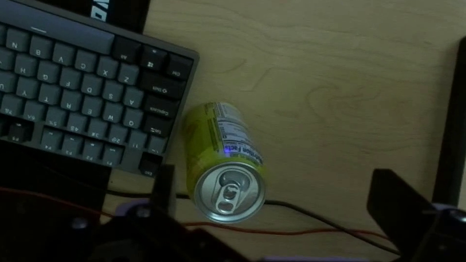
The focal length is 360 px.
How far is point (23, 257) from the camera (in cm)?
43.6
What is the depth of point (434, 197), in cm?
42.6
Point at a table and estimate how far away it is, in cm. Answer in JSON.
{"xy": [311, 62], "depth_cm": 36.1}
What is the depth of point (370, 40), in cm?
35.6
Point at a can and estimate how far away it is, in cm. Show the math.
Position in the image: (224, 155)
Opposite edges: (185, 165), (262, 159)
Apparent span = sqrt((262 - 185)^2 + (165 - 159)^2) = 77 px
True span ≈ 6.2 cm
Depth = focal length * true span / apparent span = 360 * 6.2 / 77 = 29.0 cm
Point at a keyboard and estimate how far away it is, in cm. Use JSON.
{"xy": [42, 75], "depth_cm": 32.0}
